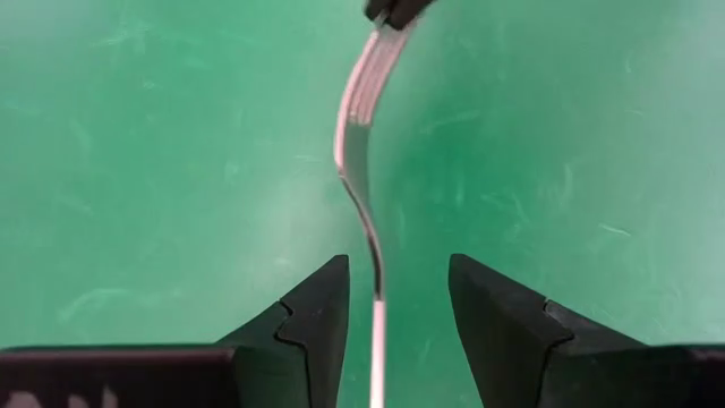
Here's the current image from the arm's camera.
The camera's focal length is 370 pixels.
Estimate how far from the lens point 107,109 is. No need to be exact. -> 17cm.
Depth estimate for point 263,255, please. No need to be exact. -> 16cm.
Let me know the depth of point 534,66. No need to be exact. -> 18cm.
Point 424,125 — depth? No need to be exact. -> 17cm.
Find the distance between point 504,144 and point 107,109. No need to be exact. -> 19cm.
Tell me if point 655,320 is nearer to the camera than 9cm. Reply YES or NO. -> NO.
